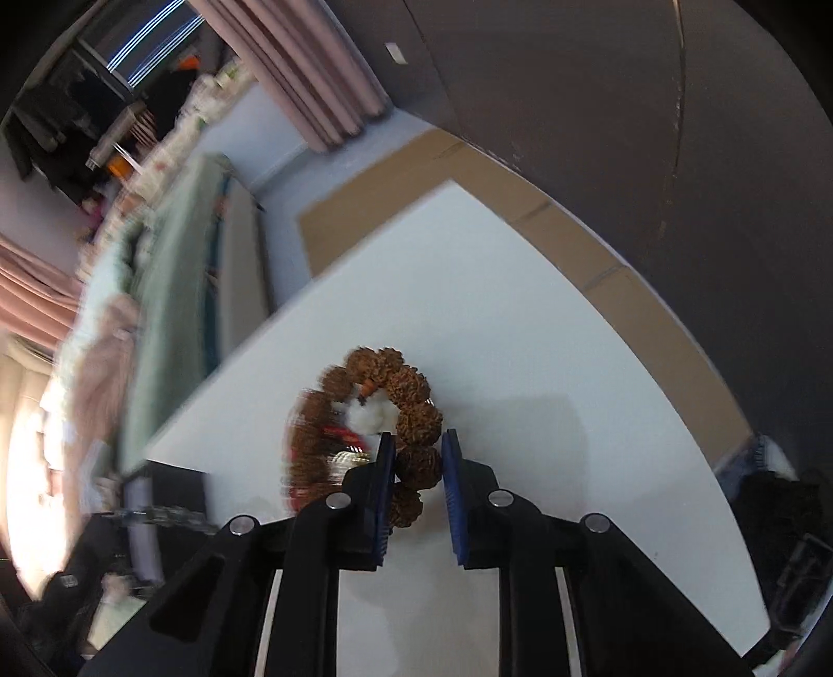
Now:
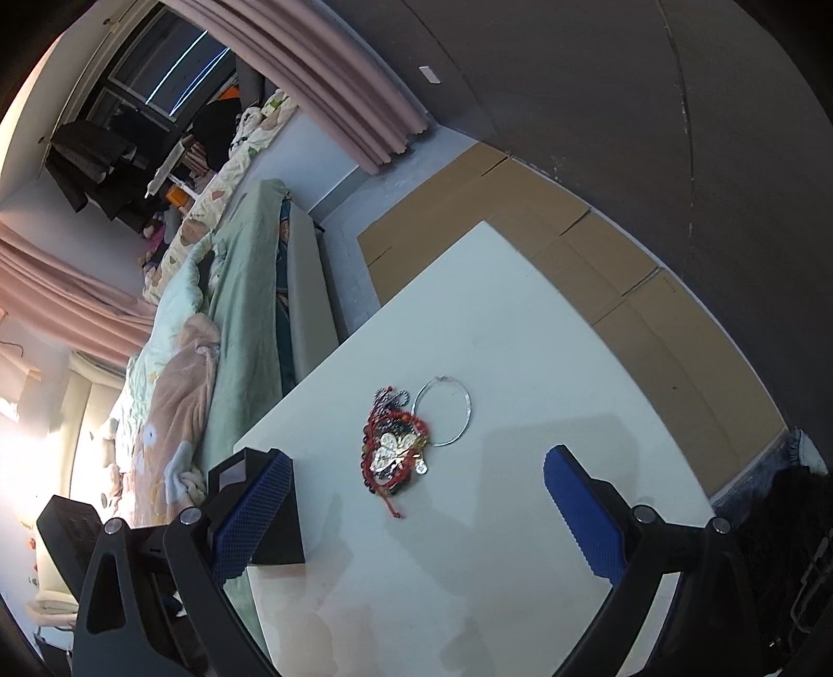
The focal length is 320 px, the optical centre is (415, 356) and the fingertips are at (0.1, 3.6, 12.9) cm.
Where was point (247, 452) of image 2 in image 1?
[151, 467]
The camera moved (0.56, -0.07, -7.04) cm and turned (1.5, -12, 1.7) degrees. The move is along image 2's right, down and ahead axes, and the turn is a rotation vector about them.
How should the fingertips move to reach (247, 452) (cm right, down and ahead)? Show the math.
In image 1: (151, 467)
Lens distortion: too large to triangulate
Estimated depth ≈ 27.3 cm
Right of the camera ≈ -16.5 cm
Down from the camera ≈ 9.4 cm
Offset = (right, down, depth) - fingertips = (-16.5, 9.4, 27.3) - (0.1, 3.6, 12.9) = (-16.6, 5.8, 14.4) cm
Would closing now pinch that exact spot? no
